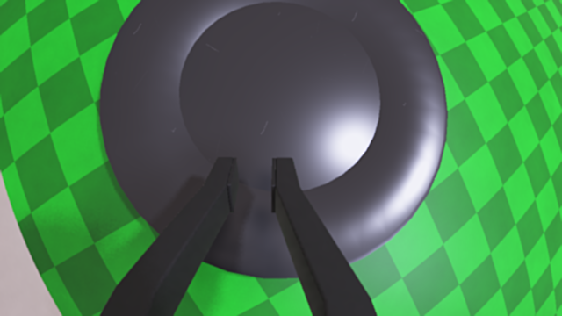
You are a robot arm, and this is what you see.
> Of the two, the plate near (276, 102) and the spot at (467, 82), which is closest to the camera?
The plate near (276, 102).
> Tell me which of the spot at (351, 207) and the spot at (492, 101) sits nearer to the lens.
The spot at (351, 207).
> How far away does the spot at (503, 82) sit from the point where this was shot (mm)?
Roughly 210 millimetres.
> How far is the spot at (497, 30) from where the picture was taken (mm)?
Roughly 219 millimetres.
